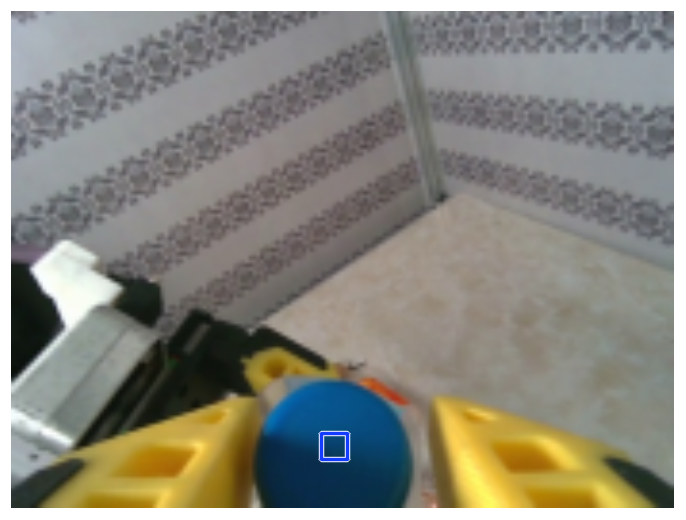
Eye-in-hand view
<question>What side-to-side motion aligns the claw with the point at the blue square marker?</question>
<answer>Left: 0.2 centimetres.</answer>
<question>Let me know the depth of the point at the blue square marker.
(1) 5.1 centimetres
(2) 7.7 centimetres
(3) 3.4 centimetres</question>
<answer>2</answer>
